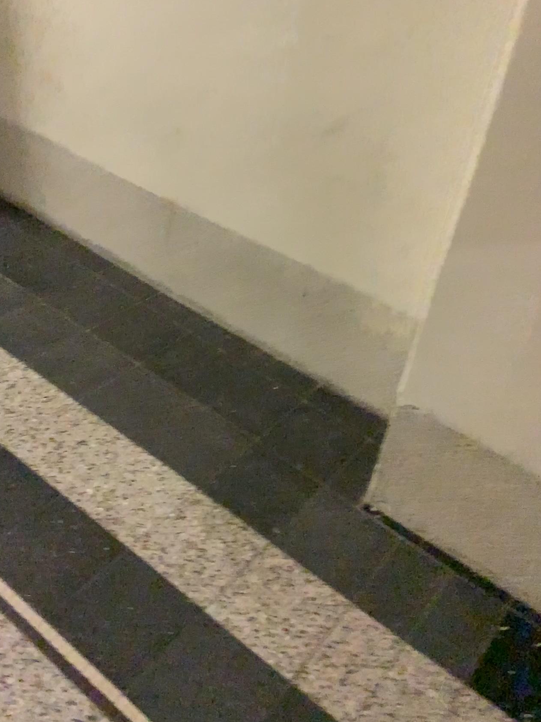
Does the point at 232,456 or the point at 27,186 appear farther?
the point at 27,186

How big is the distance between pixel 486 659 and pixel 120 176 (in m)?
1.53

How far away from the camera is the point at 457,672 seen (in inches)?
49.3

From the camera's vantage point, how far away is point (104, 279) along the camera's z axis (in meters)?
2.09

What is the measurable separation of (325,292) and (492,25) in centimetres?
70

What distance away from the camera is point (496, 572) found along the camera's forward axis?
54.6 inches

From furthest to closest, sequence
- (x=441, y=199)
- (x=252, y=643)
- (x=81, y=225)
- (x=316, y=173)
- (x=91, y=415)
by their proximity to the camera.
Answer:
(x=81, y=225)
(x=91, y=415)
(x=316, y=173)
(x=441, y=199)
(x=252, y=643)

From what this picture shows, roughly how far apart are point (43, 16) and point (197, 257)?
2.61ft

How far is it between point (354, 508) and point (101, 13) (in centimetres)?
139

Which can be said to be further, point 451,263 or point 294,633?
point 294,633

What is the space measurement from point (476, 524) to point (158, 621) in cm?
64

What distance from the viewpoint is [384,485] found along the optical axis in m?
1.49

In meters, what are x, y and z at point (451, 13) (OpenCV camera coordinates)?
(0.32, -0.62, 1.20)

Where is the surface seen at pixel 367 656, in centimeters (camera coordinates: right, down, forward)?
(18, 53, 125)

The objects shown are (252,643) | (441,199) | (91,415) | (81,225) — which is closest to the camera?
(252,643)

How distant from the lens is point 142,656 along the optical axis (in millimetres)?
1201

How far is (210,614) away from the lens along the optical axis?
128 centimetres

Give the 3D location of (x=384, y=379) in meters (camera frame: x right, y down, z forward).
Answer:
(0.28, 0.05, 1.69)

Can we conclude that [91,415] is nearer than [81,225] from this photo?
Yes

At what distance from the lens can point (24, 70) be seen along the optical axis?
2.04m

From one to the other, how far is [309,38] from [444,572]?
1138mm

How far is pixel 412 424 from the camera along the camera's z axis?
136 cm

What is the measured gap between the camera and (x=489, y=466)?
127cm
